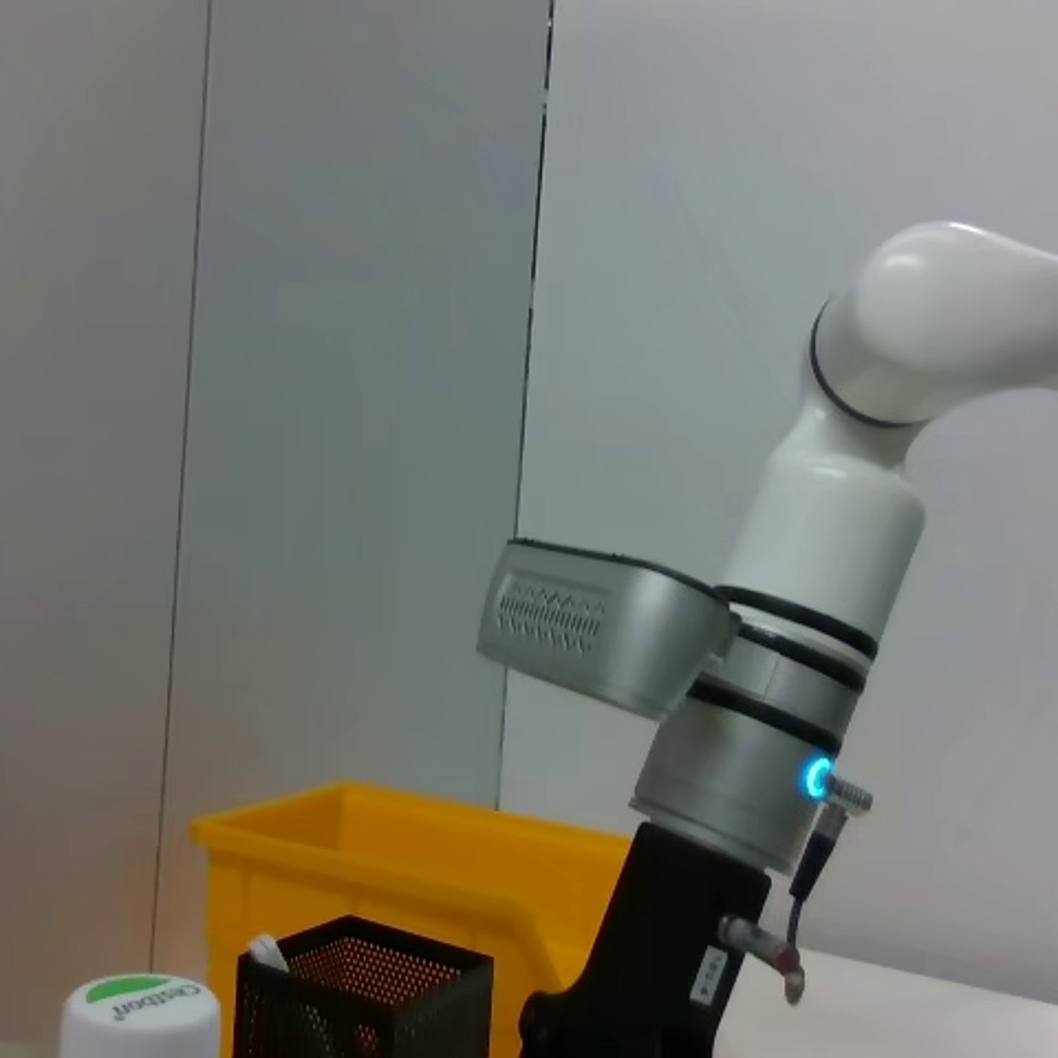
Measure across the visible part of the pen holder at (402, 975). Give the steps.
Physical size ≈ 9.6 cm
Edge pixels: (236, 987), (490, 987)
Size in the image = 490 − 236 = 254 px
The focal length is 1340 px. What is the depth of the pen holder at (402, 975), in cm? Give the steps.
Distance from the camera = focal length × physical size / size in the image = 1340 × 9.6 / 254 = 50.6 cm
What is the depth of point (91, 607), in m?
0.665
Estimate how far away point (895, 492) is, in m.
0.480
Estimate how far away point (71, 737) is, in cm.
66.0
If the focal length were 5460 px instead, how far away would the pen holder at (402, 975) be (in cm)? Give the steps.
Distance from the camera = focal length × physical size / size in the image = 5460 × 9.6 / 254 = 206.4 cm
